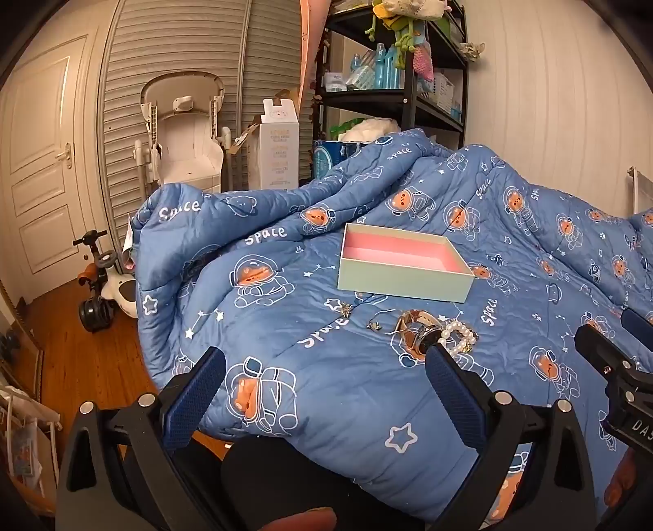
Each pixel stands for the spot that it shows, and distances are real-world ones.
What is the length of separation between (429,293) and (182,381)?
332 mm

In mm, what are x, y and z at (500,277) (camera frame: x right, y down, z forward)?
(349, 4, 413)

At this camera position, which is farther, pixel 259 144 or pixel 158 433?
pixel 259 144

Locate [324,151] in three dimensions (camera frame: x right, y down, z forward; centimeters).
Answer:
(-0.5, -38.8, 71.8)

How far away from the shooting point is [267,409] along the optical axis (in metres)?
0.206

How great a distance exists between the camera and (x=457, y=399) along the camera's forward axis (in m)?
0.074

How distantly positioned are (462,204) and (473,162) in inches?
4.96

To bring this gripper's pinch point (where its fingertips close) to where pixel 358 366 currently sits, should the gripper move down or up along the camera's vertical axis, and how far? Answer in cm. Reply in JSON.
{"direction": "down", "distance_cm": 5.3}

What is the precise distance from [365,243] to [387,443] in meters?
0.366

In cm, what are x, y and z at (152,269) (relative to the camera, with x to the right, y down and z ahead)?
(-24.2, -0.7, 28.8)

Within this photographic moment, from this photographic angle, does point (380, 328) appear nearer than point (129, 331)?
Yes

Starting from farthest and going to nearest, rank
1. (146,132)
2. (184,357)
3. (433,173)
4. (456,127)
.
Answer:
(456,127)
(146,132)
(433,173)
(184,357)

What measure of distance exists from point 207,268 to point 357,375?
0.836 ft

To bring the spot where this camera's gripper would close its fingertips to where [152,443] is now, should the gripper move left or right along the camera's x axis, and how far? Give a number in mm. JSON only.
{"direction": "left", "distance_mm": 47}

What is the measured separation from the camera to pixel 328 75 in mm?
856

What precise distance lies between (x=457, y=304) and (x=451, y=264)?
0.313 ft

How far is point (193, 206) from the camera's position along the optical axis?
330mm

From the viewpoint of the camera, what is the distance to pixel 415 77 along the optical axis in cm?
64.0

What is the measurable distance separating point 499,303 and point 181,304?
0.503 m

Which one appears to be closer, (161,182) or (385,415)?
(385,415)

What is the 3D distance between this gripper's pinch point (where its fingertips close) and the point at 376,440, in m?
0.111

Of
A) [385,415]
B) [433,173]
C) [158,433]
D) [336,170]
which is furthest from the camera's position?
[336,170]

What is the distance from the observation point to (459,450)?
5.69 inches

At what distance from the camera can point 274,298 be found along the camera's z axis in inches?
12.11

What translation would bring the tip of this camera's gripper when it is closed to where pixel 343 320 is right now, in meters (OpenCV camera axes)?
(0.021, 0.020, 0.167)

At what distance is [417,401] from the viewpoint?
0.631 feet

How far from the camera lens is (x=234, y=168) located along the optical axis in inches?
51.14
